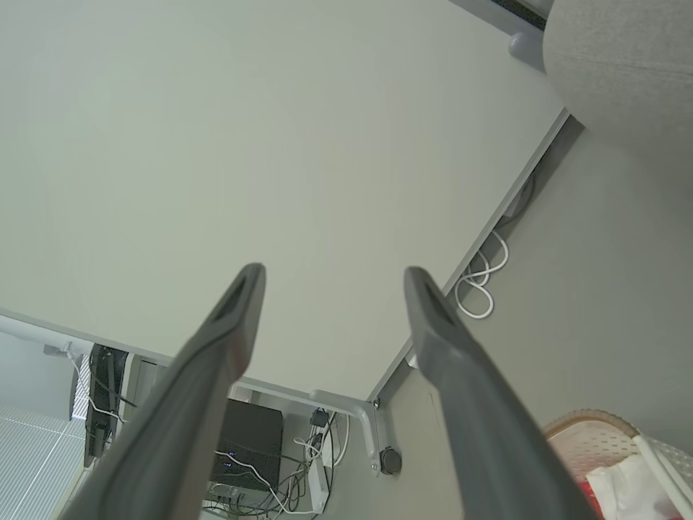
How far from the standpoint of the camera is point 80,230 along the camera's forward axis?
725mm

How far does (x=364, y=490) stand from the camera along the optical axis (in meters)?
1.052

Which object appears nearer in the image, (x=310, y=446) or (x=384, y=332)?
(x=384, y=332)

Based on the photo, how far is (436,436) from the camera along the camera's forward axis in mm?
829

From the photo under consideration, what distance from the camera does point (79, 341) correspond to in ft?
3.335

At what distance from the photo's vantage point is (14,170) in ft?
2.138

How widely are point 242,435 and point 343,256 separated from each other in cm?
175.0

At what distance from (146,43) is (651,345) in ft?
2.937

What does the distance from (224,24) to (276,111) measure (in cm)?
15.6

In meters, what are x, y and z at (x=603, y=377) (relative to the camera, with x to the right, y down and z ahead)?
(0.382, 0.174, 0.521)

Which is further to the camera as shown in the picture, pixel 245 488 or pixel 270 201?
pixel 245 488

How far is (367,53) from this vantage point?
1.973 feet

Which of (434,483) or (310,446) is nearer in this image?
(434,483)

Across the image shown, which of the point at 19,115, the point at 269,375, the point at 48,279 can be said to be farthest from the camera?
the point at 269,375

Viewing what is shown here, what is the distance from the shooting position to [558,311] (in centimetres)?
63.3

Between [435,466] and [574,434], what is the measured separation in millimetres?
487

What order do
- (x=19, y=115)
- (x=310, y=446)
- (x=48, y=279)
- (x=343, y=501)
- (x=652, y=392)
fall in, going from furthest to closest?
1. (x=310, y=446)
2. (x=343, y=501)
3. (x=48, y=279)
4. (x=19, y=115)
5. (x=652, y=392)

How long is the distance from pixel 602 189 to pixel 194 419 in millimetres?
760

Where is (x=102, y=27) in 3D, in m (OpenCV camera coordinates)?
(-0.402, -0.382, 0.548)

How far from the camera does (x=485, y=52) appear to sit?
0.614 metres

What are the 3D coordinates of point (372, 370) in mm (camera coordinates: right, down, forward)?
(72, 314, 999)

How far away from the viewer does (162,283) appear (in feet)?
2.638

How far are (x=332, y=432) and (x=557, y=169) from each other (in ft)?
4.055
